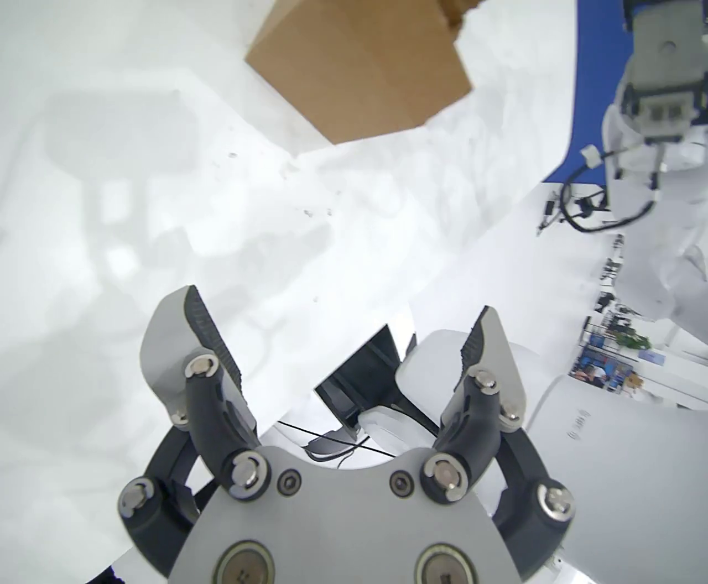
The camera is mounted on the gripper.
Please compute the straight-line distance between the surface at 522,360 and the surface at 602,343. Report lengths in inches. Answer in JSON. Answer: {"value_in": 300.3}
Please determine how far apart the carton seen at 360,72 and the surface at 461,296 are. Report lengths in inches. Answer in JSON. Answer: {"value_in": 76.3}
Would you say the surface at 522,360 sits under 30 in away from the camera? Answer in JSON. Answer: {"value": true}
